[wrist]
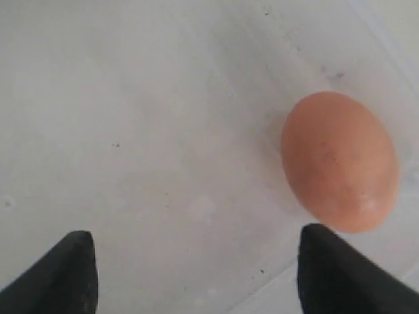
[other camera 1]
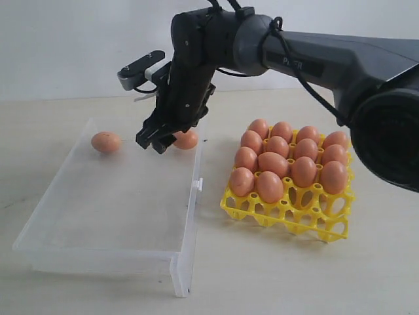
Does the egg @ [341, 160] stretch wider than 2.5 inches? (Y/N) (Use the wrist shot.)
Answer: N.
